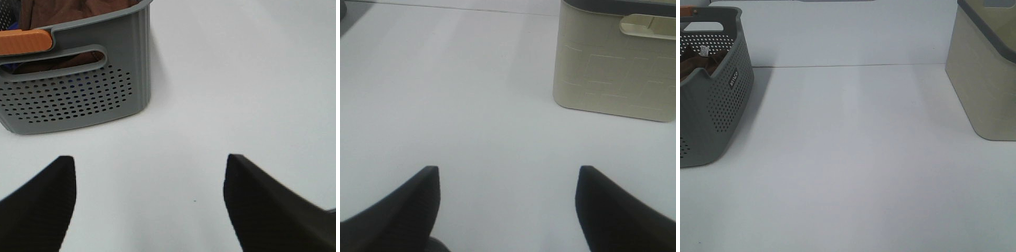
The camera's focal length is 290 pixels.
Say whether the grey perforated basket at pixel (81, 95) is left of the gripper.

Yes

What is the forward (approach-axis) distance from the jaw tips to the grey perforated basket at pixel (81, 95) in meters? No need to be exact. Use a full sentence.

Measured along the approach axis, the fingertips are short of the grey perforated basket at pixel (81, 95) by 0.25 m.

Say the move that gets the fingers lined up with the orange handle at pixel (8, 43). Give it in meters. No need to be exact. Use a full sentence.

Aligning the claw with the orange handle at pixel (8, 43) in the end effector's frame takes 0.14 m to the left and 0.02 m up.

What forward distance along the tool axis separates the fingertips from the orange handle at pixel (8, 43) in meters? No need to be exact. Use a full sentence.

The orange handle at pixel (8, 43) lies ahead of the gripper tips, along the gripper axis, by 0.19 m.

